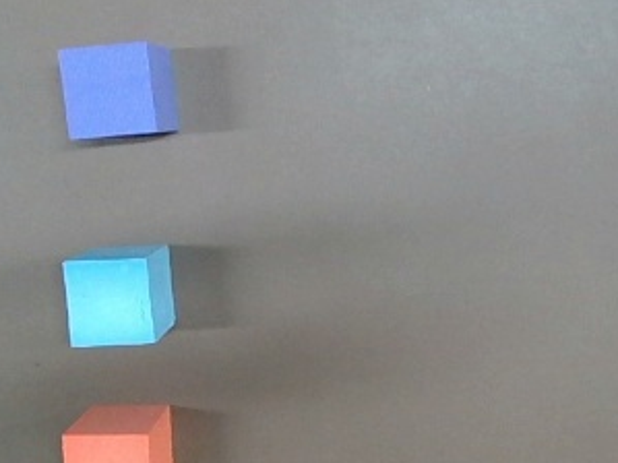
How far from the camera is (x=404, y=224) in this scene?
0.593m

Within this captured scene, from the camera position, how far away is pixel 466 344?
1.975 feet

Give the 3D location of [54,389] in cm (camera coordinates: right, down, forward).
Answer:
(-19.6, 12.2, 63.8)

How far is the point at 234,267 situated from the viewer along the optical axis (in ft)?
2.001

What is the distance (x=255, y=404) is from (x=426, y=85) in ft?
0.902

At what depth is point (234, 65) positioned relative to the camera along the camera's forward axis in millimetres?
586

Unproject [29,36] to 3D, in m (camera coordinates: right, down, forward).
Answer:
(-0.203, -0.143, 0.596)

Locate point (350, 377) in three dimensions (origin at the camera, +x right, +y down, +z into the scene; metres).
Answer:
(0.033, 0.111, 0.615)

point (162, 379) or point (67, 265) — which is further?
point (162, 379)

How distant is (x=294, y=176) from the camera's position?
1.952ft

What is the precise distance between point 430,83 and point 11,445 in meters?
0.430

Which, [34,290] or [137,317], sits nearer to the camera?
[137,317]

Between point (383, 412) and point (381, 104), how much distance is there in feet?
0.770

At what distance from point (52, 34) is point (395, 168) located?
269mm

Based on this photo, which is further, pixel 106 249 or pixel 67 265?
pixel 106 249

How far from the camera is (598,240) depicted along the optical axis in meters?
0.581

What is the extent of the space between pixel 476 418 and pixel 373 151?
0.220 meters

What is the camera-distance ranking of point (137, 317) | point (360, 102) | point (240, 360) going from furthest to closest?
point (240, 360) > point (360, 102) > point (137, 317)

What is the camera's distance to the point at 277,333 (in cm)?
61.5

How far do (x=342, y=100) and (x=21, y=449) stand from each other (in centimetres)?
37.1

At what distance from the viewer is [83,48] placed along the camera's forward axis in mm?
535

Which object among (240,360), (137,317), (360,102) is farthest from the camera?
(240,360)

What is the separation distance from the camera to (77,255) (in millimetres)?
619
